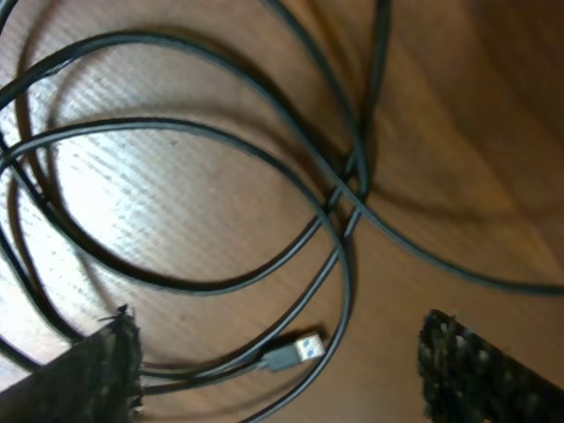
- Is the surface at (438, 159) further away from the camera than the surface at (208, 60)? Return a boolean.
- true
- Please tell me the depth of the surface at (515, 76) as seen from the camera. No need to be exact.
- 0.15 metres
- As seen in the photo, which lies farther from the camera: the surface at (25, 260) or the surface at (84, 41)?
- the surface at (25, 260)
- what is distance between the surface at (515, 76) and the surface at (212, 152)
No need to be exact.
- 0.13 metres
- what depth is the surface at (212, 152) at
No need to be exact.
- 0.16 metres
